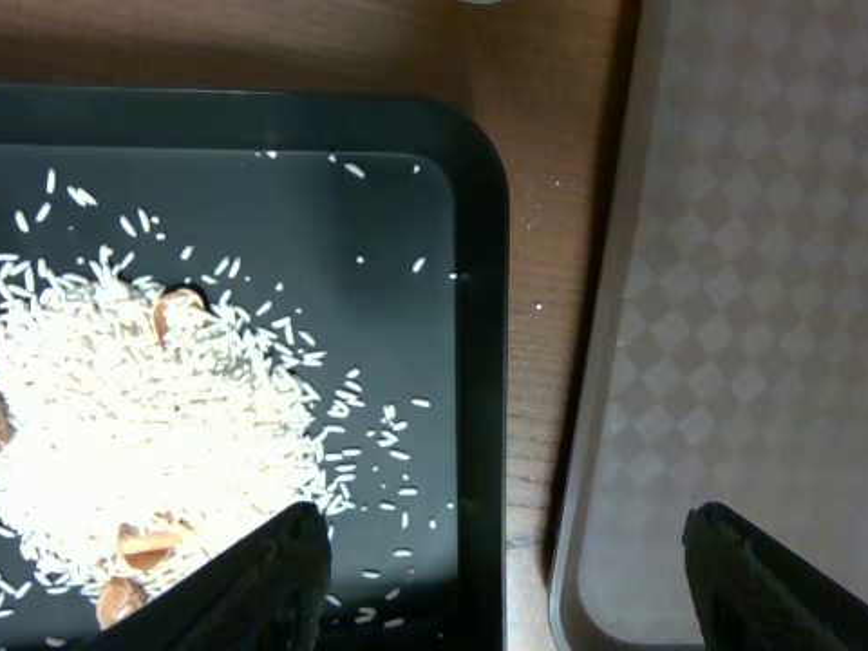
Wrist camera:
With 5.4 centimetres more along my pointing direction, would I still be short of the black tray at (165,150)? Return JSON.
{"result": true}

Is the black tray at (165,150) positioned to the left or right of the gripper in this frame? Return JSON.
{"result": "left"}

